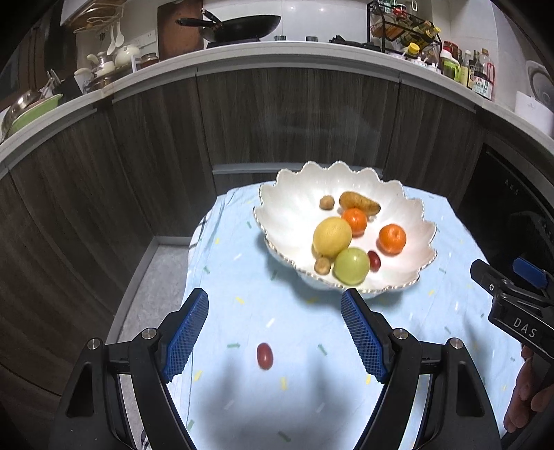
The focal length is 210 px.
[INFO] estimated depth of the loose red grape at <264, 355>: 8 inches
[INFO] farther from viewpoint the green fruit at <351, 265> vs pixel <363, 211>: Pixel <363, 211>
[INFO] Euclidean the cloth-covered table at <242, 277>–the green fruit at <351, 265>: 6 inches
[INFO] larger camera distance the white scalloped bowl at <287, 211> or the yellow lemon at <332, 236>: The white scalloped bowl
